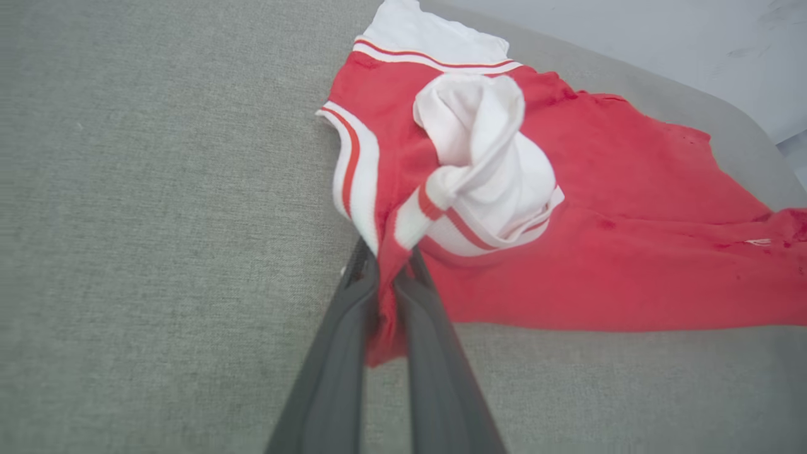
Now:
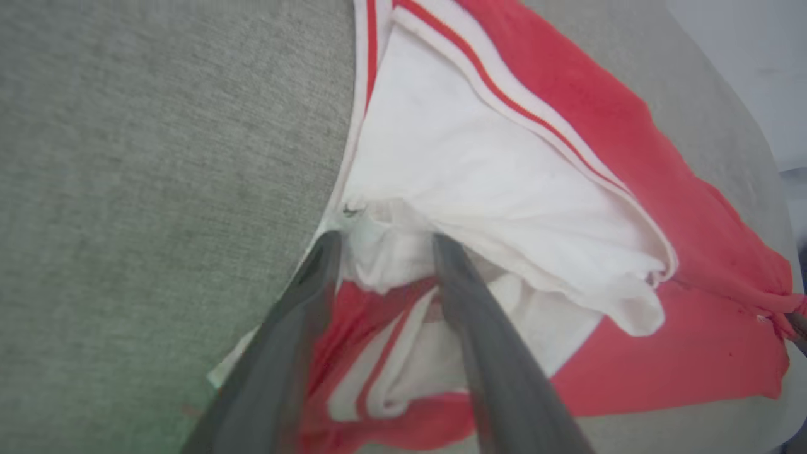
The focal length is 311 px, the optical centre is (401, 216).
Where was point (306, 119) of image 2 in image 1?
[293, 310]
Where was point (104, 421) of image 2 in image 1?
out of view
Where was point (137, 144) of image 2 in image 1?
[202, 361]
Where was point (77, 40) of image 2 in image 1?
[161, 310]
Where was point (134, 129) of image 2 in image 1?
[199, 352]
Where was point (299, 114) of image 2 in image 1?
[289, 309]
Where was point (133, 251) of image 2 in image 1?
[210, 425]
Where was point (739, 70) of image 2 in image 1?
[668, 98]
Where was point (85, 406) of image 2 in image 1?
out of view
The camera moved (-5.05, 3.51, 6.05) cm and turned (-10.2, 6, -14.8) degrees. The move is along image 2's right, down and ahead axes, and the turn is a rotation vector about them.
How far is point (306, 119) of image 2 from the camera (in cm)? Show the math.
Same point in image 1: (293, 310)
Lens distortion: small
Without the rotation = (293, 310) rotated by (10.2, -6, 14.8) degrees = (245, 221)
Shift in y = 221 - 119 = 102 px
Pixels from centre = 221 - 216 = 5 px
Depth = (focal length × move down - pixels from centre × move ahead) / shift = (311 × 3.51 - 5 × 6.05) / 102 = (1091.61 - 30.25) / 102 = 1061.36 / 102 = 10.4 cm
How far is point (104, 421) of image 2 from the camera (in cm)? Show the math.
Same point in image 1: out of view, so can't triangulate
Estimated depth ≈ 7.5 cm
